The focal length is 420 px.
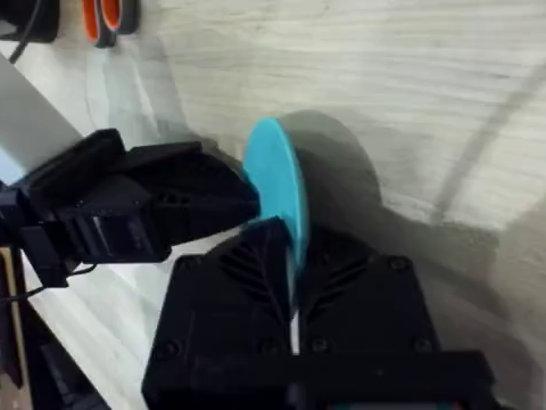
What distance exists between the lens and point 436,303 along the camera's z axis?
0.629 feet

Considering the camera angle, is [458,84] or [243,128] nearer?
[458,84]

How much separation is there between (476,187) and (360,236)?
65mm

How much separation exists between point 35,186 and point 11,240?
0.065 m

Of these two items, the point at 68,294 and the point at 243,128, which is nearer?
the point at 243,128

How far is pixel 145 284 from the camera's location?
419 mm

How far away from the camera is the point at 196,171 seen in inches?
10.30

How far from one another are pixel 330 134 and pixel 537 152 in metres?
0.097

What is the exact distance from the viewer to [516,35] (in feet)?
0.483

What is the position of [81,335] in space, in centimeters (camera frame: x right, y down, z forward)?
(-27.4, 18.7, 61.1)

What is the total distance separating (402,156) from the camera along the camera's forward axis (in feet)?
0.622

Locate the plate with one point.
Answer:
(275, 181)

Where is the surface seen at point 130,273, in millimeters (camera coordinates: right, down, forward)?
(-148, 72, 441)

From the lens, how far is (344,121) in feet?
0.685

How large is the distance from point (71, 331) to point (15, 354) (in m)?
0.629

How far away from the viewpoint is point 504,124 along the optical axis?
6.14 inches

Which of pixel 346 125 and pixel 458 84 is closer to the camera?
pixel 458 84

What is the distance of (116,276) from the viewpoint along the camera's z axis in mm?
469
